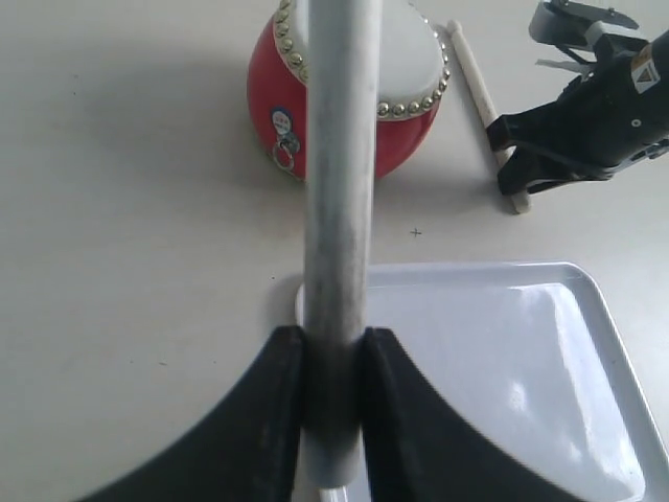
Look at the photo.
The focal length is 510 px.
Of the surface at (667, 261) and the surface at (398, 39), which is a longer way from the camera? the surface at (667, 261)
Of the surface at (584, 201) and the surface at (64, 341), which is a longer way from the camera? the surface at (584, 201)
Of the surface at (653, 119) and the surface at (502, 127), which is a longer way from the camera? the surface at (502, 127)
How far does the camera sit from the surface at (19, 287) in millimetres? about 297 millimeters
